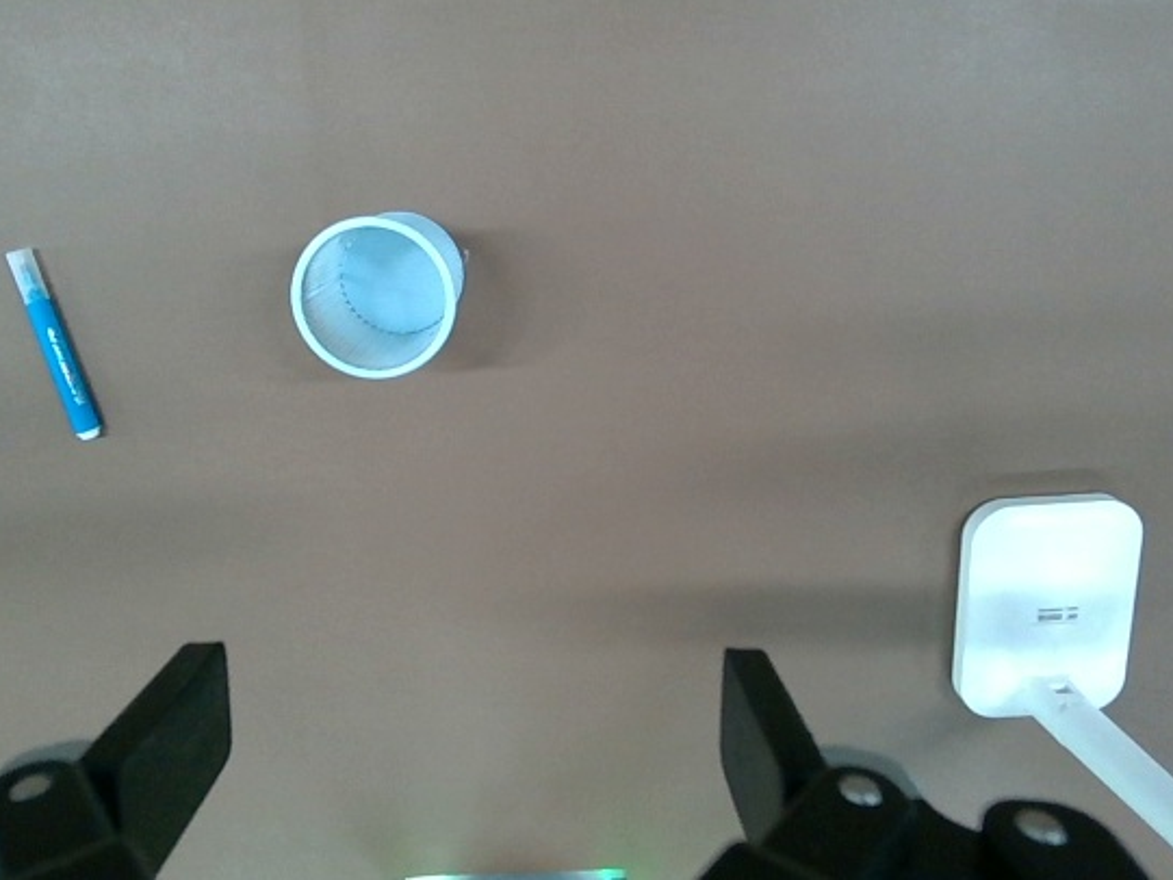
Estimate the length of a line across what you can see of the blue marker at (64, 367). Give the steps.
Physical size ≈ 13.3 cm
Edge pixels: (19, 251), (92, 438)
Size in the image = √((92 − 19)² + (438 − 251)²) = 201 px
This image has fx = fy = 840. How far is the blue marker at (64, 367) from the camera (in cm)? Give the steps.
Distance = focal length × physical size ÷ size in the image = 840 × 13.3 ÷ 201 = 55.6 cm
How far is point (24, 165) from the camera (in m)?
0.538
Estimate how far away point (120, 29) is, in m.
0.518
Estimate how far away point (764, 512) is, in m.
0.592
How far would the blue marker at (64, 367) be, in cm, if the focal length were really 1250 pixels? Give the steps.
Distance = focal length × physical size ÷ size in the image = 1250 × 13.3 ÷ 201 = 82.7 cm
